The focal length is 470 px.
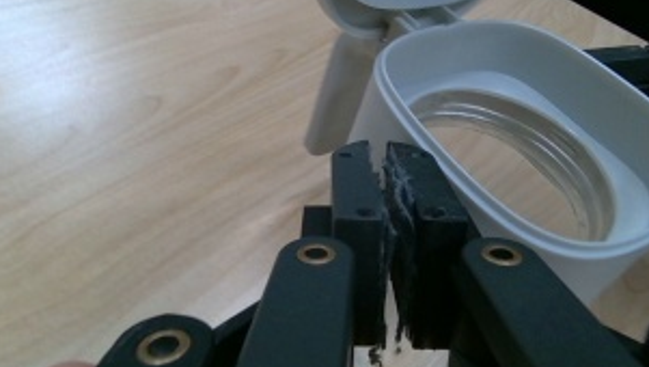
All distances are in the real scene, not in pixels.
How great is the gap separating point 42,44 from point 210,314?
183mm

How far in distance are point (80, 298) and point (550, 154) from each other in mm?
163

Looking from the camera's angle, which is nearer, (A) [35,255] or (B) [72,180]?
(A) [35,255]

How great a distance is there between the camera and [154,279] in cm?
17.7

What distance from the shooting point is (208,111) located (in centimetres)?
24.2

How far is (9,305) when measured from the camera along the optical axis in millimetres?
161

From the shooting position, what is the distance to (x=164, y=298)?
172 millimetres

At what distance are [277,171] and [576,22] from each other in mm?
329

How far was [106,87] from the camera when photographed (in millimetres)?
238

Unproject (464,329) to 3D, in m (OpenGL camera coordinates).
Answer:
(0.022, -0.023, -0.073)

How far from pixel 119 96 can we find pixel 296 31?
0.123m

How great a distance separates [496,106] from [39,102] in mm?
206

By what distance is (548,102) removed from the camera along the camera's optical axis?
0.145 meters

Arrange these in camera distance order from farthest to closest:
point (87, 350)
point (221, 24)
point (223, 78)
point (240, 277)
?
point (221, 24)
point (223, 78)
point (240, 277)
point (87, 350)

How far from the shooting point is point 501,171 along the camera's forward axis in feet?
0.830

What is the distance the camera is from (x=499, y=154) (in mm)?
262

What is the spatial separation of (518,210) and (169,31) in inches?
8.77

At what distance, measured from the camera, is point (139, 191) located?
0.201 metres

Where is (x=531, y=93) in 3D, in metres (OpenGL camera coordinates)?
(0.065, 0.028, -0.146)

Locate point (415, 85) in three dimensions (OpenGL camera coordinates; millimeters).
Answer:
(28, 30, -142)

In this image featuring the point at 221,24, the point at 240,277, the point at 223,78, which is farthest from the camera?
the point at 221,24

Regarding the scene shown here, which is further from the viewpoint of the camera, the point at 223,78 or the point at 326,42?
the point at 326,42

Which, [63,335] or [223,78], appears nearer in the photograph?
[63,335]
